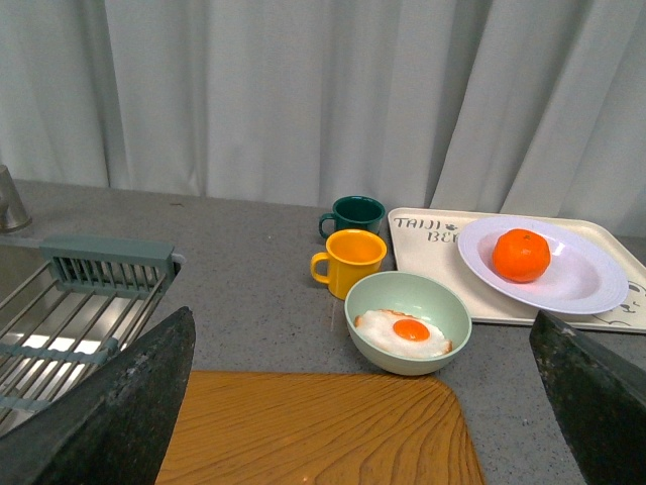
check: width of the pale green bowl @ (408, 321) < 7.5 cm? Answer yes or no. no
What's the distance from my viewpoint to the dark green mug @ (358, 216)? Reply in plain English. 61.8 cm.
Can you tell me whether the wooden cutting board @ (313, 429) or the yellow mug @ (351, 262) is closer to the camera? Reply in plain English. That's the wooden cutting board.
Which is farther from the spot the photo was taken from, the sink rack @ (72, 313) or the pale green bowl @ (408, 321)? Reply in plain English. I think the sink rack.
